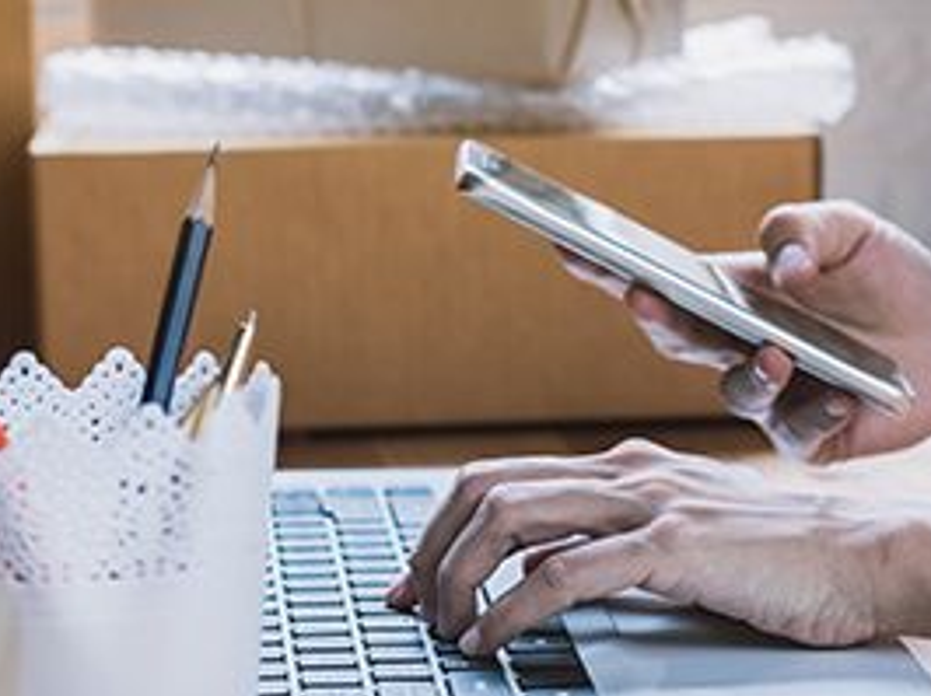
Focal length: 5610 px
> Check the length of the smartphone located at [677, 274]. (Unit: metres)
0.15 metres
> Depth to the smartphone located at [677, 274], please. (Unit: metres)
1.69 metres
